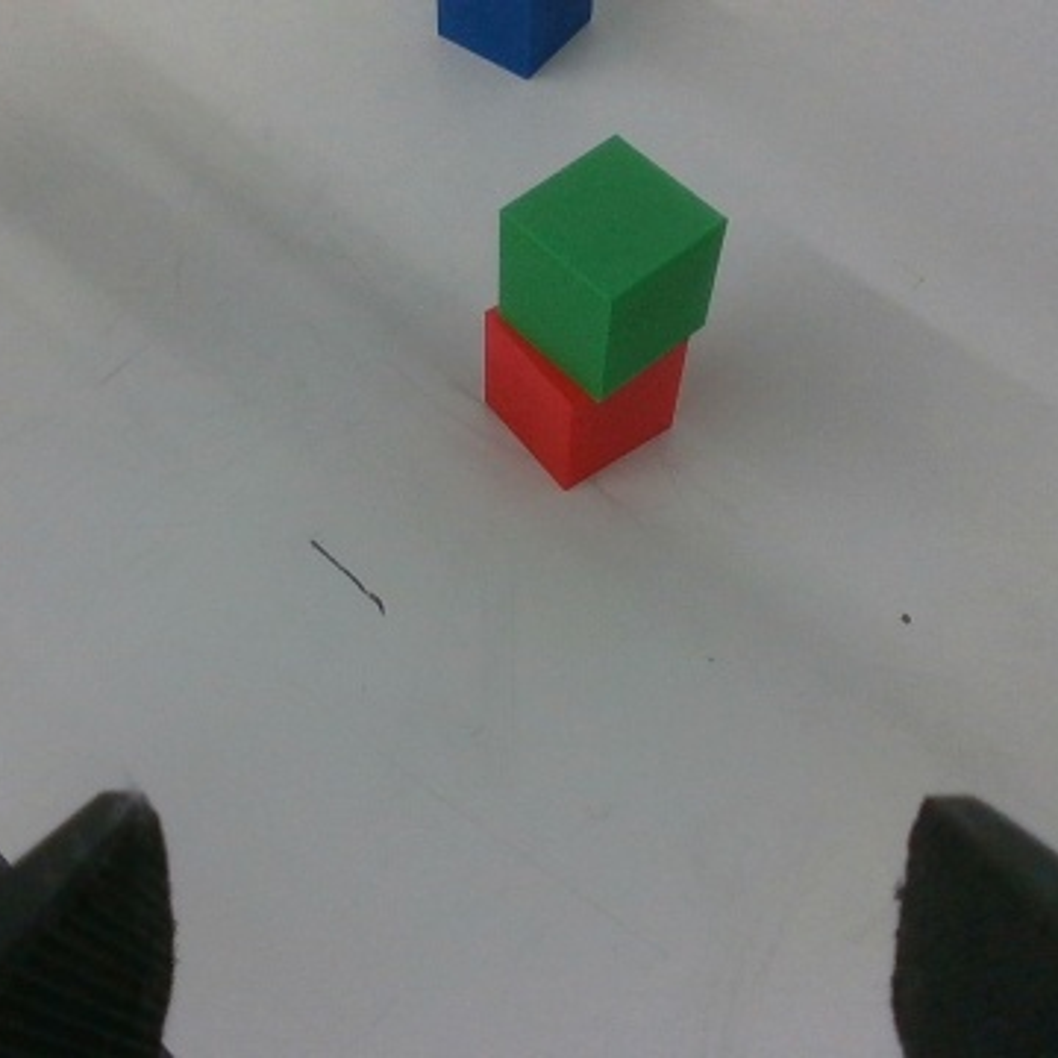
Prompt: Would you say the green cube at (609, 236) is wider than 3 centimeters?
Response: Yes.

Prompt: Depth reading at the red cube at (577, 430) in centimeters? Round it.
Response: 45

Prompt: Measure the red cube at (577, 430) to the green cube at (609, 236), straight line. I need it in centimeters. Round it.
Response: 7

